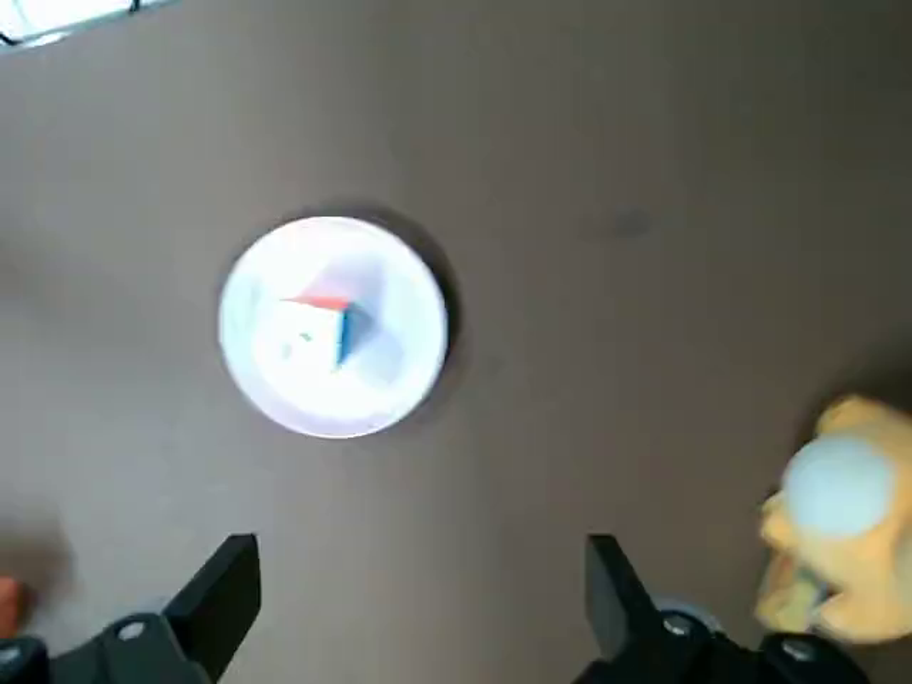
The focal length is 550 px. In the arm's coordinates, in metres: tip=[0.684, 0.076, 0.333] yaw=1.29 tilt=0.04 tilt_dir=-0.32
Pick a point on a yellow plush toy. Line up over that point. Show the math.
Yellow plush toy: pixel (842, 527)
Where the gripper would land: (449, 348)
Error right in the picture ≈ 0.280 m
Error up in the picture ≈ -0.114 m
Picture right, in the arm's axes = (cos(yaw), sin(yaw)) = (cos(1.29), sin(1.29)) = (0.277, 0.961)
Picture up, in the arm's axes = (-sin(yaw), cos(yaw)) = (-0.961, 0.277)
Move = error right · picture right + error up · picture up = 0.280 · (0.277, 0.961) + (-0.114) · (-0.961, 0.277) = (0.187, 0.238) m
New position = tip + move = (0.684, 0.076) + (0.187, 0.238) = (0.871, 0.314) m
Length of the move = √(0.187² + 0.238²) = 0.303 m
Already lined up (within 0.02 m)? 0.303 ≥ 0.02, so no
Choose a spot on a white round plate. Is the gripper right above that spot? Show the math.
White round plate: pixel (399, 378)
Where the gripper would land: (449, 348)
Error right in the picture ≈ -0.042 m
Error up in the picture ≈ -0.024 m
Picture right, in the arm's axes = (cos(yaw), sin(yaw)) = (cos(1.29), sin(1.29)) = (0.277, 0.961)
Picture up, in the arm's axes = (-sin(yaw), cos(yaw)) = (-0.961, 0.277)
Move = error right · picture right + error up · picture up = -0.042 · (0.277, 0.961) + (-0.024) · (-0.961, 0.277) = (0.011, -0.047) m
New position = tip + move = (0.684, 0.076) + (0.011, -0.047) = (0.695, 0.029) m
Length of the move = √(0.011² + (-0.047)²) = 0.048 m
Lined up (within 0.02 m)? 0.048 ≥ 0.02, so no
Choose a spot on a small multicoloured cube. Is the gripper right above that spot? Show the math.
Small multicoloured cube: pixel (321, 329)
Where the gripper would land: (449, 348)
Error right in the picture ≈ -0.096 m
Error up in the picture ≈ 0.024 m
Picture right, in the arm's axes = (cos(yaw), sin(yaw)) = (cos(1.29), sin(1.29)) = (0.277, 0.961)
Picture up, in the arm's axes = (-sin(yaw), cos(yaw)) = (-0.961, 0.277)
Move = error right · picture right + error up · picture up = -0.096 · (0.277, 0.961) + 0.024 · (-0.961, 0.277) = (-0.050, -0.086) m
New position = tip + move = (0.684, 0.076) + (-0.050, -0.086) = (0.634, -0.010) m
Length of the move = √((-0.050)² + (-0.086)²) = 0.099 m
Lined up (within 0.02 m)? 0.099 ≥ 0.02, so no
